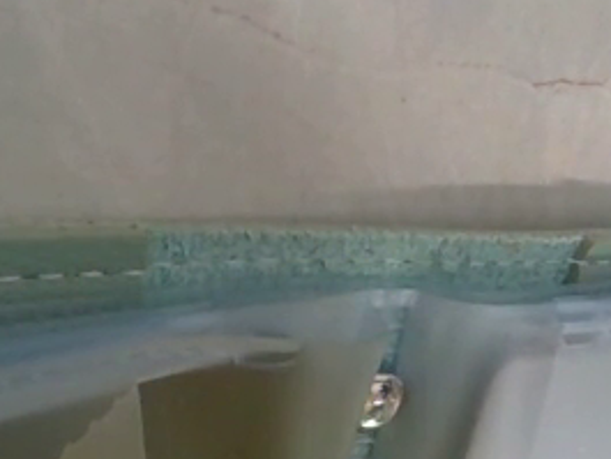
measured depth of the spot at <473, 360>	3 inches.
the spot at <174, 326> ↔ the spot at <473, 360> distance	1 inch.
the spot at <538, 157> → the spot at <100, 333> length	2 inches.
